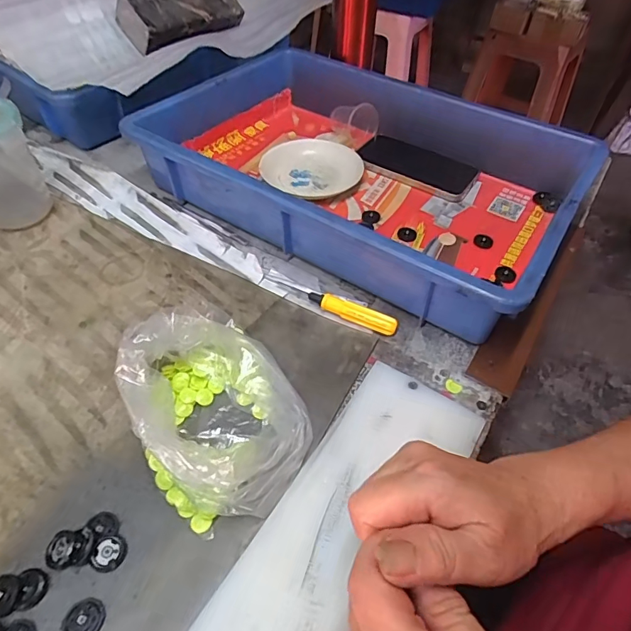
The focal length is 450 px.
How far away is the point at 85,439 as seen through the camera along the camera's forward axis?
327 mm

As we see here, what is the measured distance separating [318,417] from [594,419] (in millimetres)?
934

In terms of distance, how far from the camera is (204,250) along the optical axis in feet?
1.496

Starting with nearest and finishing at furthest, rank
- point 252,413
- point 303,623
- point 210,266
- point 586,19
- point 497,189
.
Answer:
point 303,623
point 252,413
point 210,266
point 497,189
point 586,19

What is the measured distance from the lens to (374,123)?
56.9 centimetres

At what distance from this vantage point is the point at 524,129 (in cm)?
48.2

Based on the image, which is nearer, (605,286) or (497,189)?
(497,189)

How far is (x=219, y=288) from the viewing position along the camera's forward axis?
423 millimetres

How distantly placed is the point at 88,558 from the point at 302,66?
0.573m

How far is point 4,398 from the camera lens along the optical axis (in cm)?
34.5

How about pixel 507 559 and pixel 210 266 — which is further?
pixel 210 266

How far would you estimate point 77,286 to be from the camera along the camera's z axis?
1.373 ft

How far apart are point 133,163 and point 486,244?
16.28 inches

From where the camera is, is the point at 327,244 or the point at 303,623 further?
the point at 327,244

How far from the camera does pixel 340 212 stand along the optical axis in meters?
0.500

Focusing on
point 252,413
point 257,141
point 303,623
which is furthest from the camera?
point 257,141

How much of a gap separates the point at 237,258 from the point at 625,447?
0.348 m

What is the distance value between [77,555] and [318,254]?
282 millimetres

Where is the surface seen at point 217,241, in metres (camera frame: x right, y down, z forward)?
(-0.099, -0.076, 0.463)

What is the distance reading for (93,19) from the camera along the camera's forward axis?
542 millimetres

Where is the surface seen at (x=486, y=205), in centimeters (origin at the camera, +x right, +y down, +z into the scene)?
(19.4, -12.5, 50.1)

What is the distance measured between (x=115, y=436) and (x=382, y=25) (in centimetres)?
145.6

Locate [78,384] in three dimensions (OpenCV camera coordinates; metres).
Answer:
(-0.179, 0.052, 0.355)
